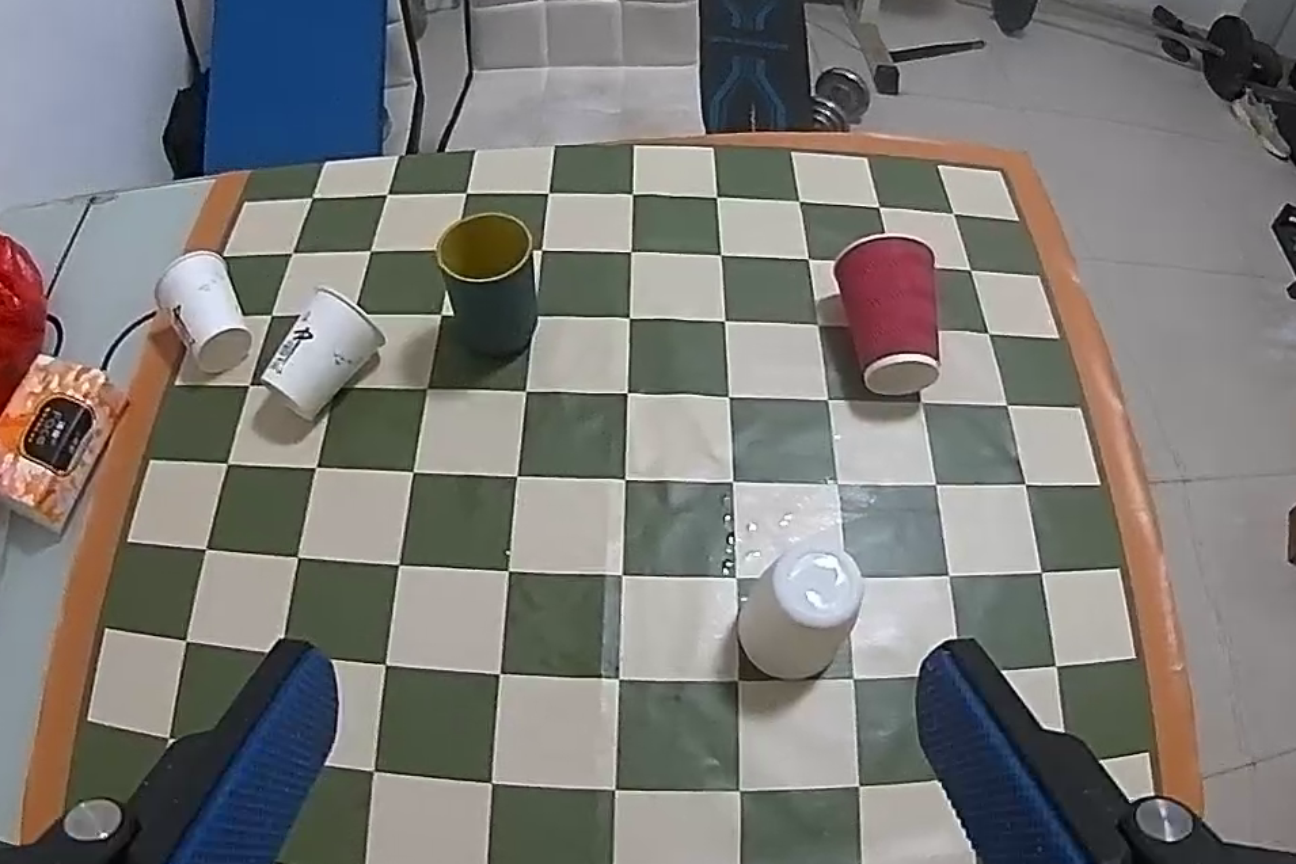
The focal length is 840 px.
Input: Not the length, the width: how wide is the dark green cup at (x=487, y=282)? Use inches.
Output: 2.7 in
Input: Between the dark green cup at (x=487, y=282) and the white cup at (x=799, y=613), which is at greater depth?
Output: the dark green cup
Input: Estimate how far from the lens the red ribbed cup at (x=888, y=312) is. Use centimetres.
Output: 61.0 cm
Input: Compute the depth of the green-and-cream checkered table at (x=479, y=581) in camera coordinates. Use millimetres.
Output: 561 mm
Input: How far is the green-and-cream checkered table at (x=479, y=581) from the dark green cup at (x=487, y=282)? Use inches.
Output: 8.2 in
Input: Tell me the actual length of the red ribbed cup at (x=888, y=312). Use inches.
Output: 5.2 in
